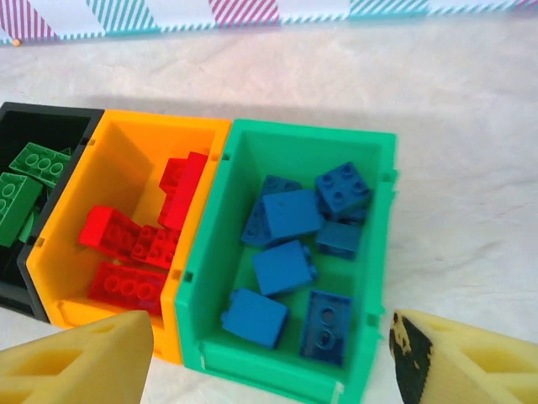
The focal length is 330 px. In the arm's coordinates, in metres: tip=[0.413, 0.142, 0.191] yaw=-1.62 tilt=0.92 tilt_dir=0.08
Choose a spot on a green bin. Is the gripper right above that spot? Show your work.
Green bin: pixel (311, 135)
Spot straight below the gripper: (308, 349)
Gap right in the image ~ 0.014 m
Gap up in the image ~ 0.137 m
Image right, in the arm's axes = (cos(yaw), sin(yaw)) = (cos(-1.62), sin(-1.62)) = (-0.049, -0.999)
Image up, in the arm's axes = (-sin(yaw), cos(yaw)) = (0.999, -0.049)
Move = gap right * image right + gap up * image up = 0.014 * (-0.049, -0.999) + 0.137 * (0.999, -0.049) = (0.136, -0.021) m
Goal = tip + move = (0.413, 0.142) + (0.136, -0.021) = (0.549, 0.121) m
Length of the move = sqrt(0.136**2 + (-0.021)**2) = 0.138 m
Lined up (within 0.02 m)? 0.138 >= 0.02, so no
